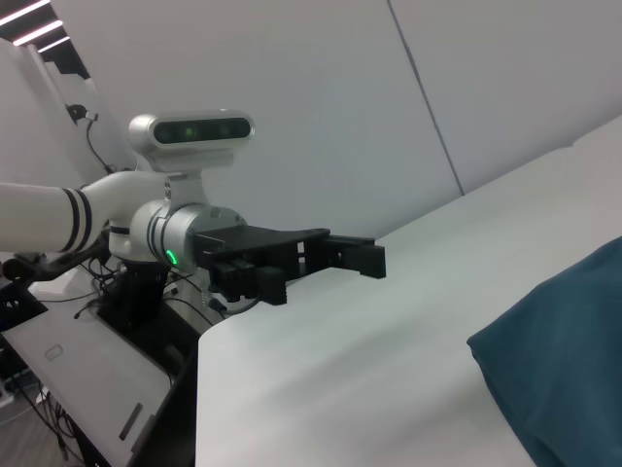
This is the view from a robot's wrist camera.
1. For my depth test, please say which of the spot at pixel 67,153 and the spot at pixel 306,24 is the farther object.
the spot at pixel 67,153
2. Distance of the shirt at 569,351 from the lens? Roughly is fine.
425 mm
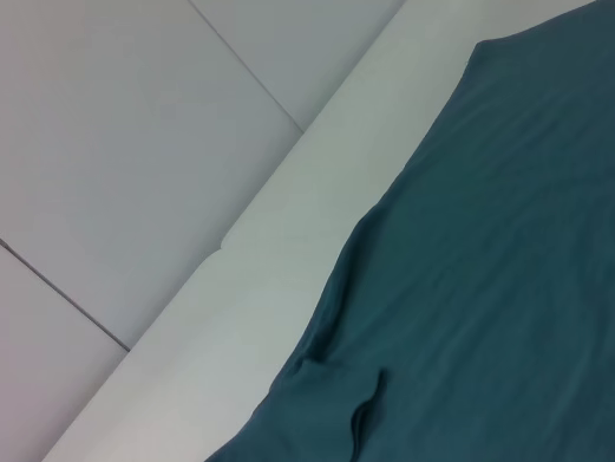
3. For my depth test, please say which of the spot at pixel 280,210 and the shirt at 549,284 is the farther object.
the spot at pixel 280,210
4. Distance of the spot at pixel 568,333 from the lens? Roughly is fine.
370 mm
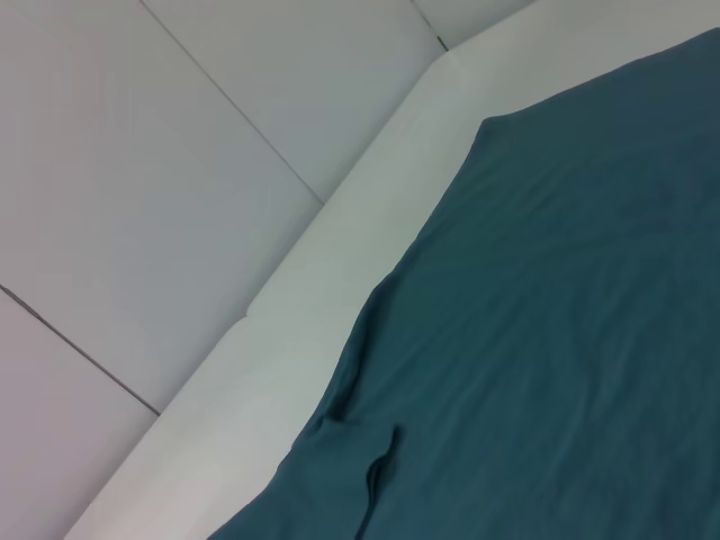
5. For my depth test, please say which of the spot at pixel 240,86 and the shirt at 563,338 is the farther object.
the spot at pixel 240,86
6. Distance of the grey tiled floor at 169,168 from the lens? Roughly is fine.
858 mm
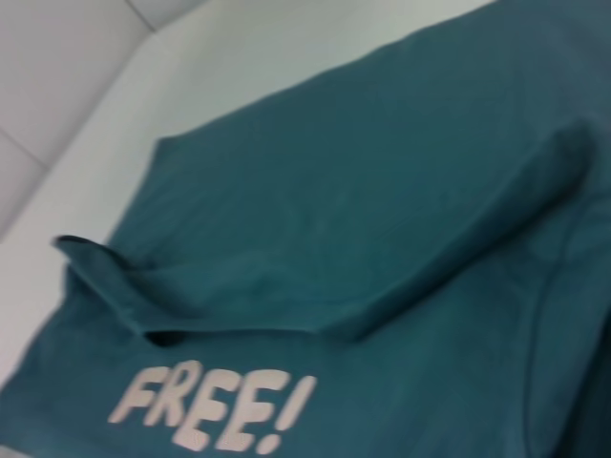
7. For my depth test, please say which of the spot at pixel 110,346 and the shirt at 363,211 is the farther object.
the spot at pixel 110,346
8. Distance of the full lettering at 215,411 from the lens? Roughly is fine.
366 mm
